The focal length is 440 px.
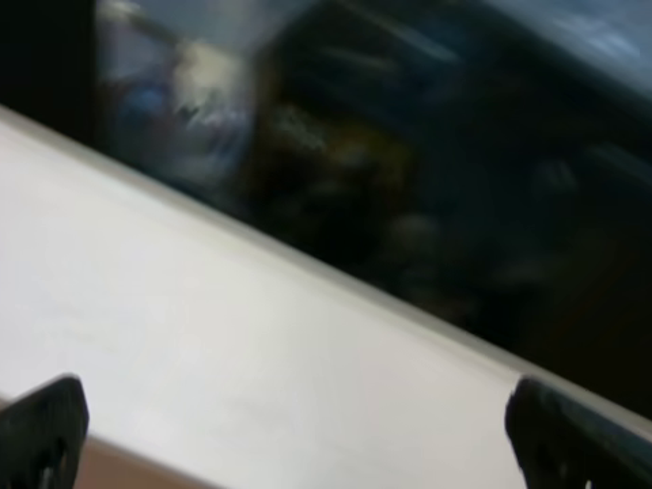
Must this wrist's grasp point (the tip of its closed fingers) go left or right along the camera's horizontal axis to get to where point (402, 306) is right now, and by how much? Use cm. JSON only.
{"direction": "right", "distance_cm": 11.7}

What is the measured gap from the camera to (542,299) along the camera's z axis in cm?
75.0

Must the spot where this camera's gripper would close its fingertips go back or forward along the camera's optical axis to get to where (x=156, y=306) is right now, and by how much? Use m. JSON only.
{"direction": "forward", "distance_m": 0.506}

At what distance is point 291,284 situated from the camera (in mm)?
616

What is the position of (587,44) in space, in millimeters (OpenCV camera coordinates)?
(392, -302, 688)

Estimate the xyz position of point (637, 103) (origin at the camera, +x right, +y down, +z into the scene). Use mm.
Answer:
(481, -218, 712)

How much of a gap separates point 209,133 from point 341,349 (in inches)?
14.57

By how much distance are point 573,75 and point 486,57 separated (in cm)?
13.9

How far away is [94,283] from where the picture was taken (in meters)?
0.587

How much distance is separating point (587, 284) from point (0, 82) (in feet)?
3.129

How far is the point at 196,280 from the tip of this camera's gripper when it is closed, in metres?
0.535

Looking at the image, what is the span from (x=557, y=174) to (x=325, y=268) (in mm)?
402

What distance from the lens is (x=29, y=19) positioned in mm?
580

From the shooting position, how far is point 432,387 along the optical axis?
0.665 meters

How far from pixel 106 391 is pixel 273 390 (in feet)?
0.797

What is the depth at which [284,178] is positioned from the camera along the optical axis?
0.667 m

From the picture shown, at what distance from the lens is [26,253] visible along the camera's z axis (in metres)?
0.571

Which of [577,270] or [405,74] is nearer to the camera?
[405,74]

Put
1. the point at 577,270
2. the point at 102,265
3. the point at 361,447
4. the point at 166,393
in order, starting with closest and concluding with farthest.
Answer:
the point at 102,265 → the point at 166,393 → the point at 361,447 → the point at 577,270

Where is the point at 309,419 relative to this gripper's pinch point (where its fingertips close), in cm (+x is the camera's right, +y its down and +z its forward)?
(-1.9, 22.6, 56.0)

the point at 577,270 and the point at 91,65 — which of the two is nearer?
the point at 91,65

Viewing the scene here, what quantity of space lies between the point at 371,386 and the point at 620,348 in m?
0.455

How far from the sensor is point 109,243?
1.905ft

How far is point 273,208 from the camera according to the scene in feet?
2.202

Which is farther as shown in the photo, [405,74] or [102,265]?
[405,74]

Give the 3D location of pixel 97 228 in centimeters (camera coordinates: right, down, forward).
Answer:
(-31.1, -2.1, 57.6)

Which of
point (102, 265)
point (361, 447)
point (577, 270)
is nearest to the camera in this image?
point (102, 265)
